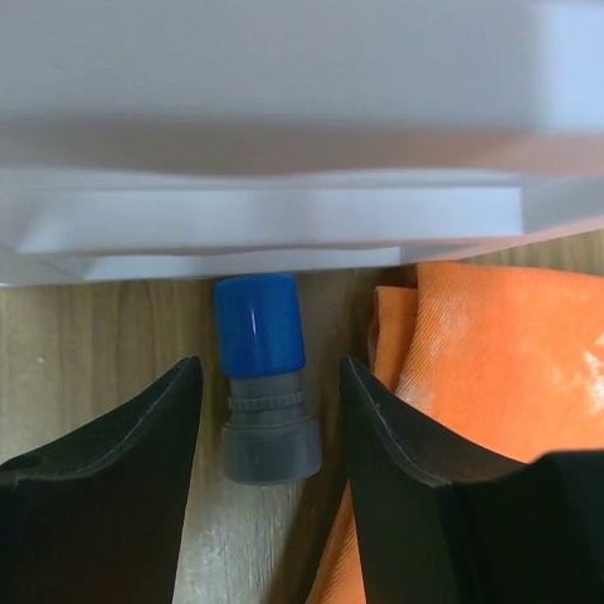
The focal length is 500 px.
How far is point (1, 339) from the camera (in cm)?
16.2
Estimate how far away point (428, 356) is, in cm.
15.3
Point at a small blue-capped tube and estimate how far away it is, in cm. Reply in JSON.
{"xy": [269, 434], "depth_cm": 14.7}
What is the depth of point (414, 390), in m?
0.151
